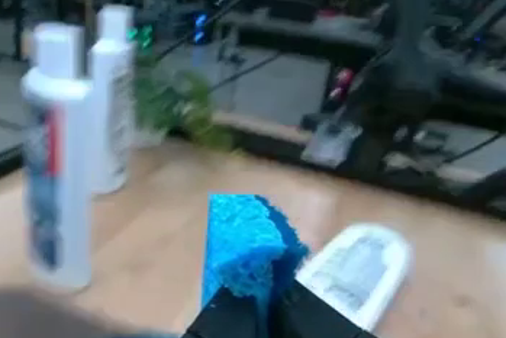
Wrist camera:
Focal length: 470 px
Can u tell how long the white bottle at pixel column 54, row 90 is
Answer in centimetres. Roughly is fine. Leave out the unit.
=> 18
From where this photo was taken, how far away is the white bottle at pixel column 54, row 90, in centimetres? Roughly is fine. Leave out the unit.
=> 29
What width must the gripper clear to close on the white cap at pixel column 57, row 38, in centimetres? Roughly is fine. Leave out the unit.
=> 3
